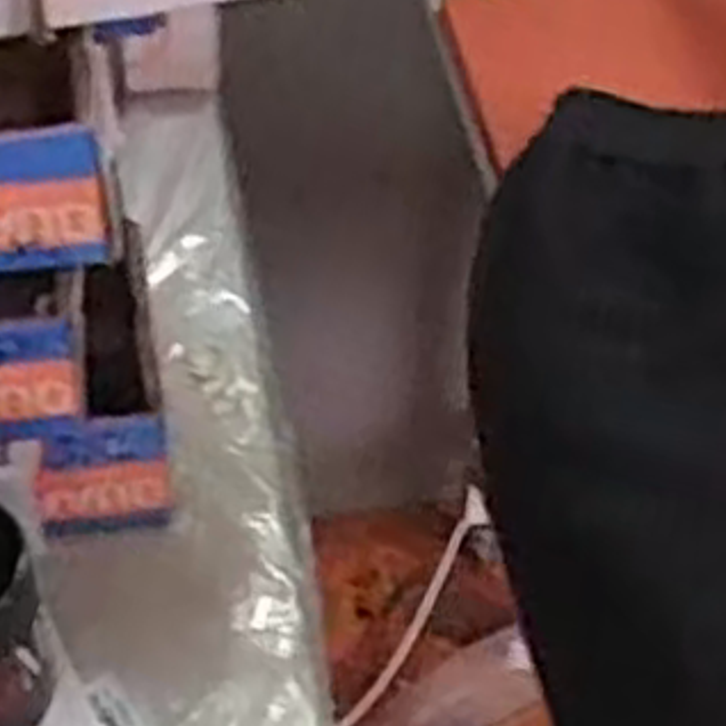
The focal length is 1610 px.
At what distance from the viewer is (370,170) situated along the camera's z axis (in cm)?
127.2

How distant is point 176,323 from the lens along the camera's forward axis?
922 millimetres

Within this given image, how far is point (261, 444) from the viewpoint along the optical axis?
84.2 centimetres

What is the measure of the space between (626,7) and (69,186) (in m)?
0.380

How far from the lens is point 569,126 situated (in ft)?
2.519

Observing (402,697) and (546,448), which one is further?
(402,697)

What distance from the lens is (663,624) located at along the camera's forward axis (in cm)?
64.7

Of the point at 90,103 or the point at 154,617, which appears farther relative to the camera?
the point at 90,103

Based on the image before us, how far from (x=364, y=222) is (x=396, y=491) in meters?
0.398

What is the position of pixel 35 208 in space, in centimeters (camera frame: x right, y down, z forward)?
(-14.3, -6.7, 69.2)

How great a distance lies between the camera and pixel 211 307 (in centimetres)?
93.2

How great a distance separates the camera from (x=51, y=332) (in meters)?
0.700

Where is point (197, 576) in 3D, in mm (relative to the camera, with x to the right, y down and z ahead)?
(-82, 106, 790)

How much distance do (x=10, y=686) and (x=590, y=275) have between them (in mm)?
317

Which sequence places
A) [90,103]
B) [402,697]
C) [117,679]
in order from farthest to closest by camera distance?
1. [402,697]
2. [90,103]
3. [117,679]

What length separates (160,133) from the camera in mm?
1021

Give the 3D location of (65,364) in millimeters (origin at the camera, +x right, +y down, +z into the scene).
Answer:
(-134, 0, 716)

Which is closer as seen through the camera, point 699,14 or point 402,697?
point 699,14

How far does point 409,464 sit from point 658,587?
0.949 metres

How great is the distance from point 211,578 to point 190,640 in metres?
0.039

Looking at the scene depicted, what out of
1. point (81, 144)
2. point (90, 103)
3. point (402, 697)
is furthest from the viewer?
point (402, 697)

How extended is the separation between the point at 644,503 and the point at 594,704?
0.092 meters

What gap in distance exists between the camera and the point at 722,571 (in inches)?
25.82
